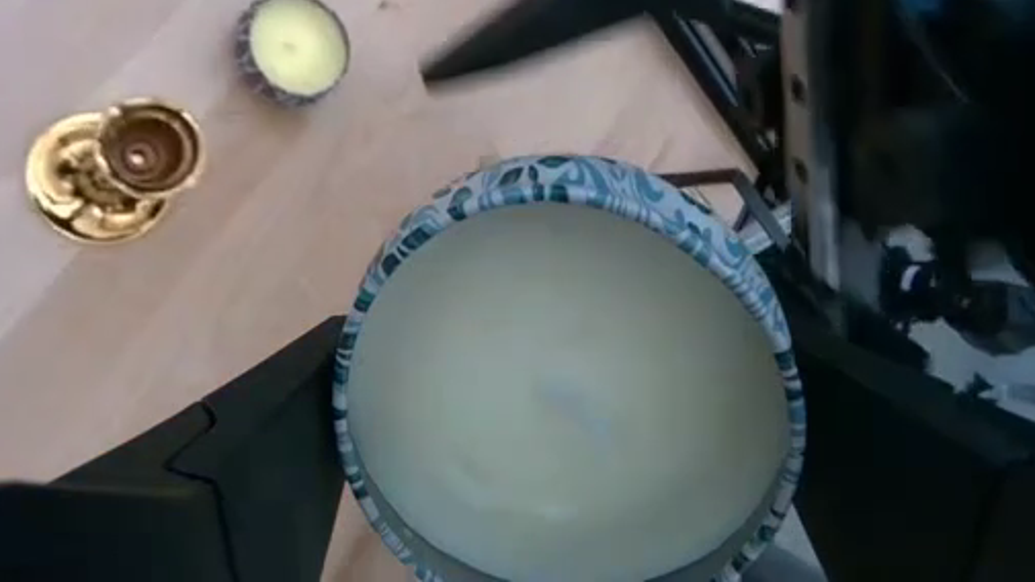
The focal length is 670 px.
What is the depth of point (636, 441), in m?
0.088
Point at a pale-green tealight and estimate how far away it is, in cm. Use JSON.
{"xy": [296, 46], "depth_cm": 37.1}
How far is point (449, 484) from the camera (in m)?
0.091
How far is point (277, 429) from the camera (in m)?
0.073
